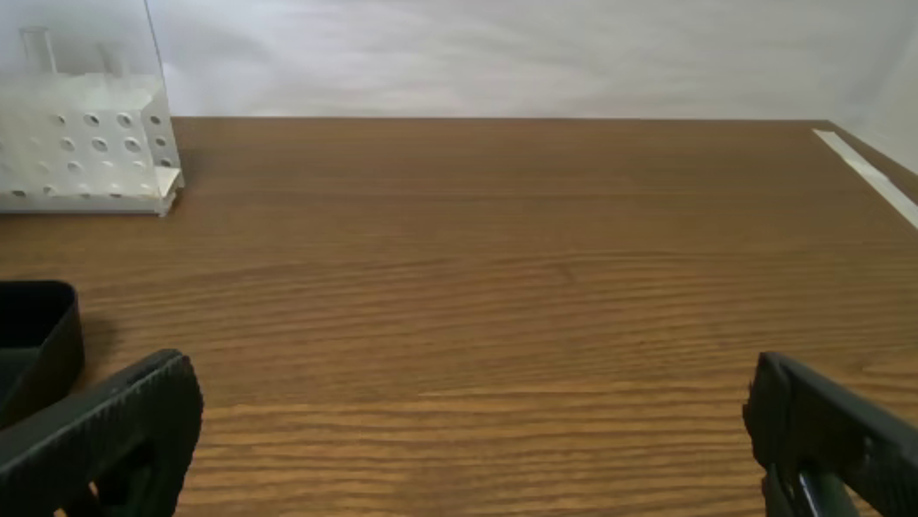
> A person stands in front of the camera, facing it. Which of their hands, right or left, is nearer to the black tray seen at (0, 344)?
right
> Is a rightward sweep from the image centre the one that risks meeting the black tray seen at (0, 344)?
no
> If a marble started at the white rack seen at (40, 143) and rolled straight toward the left edge of the photo, would it cross the photo's centre line?
no
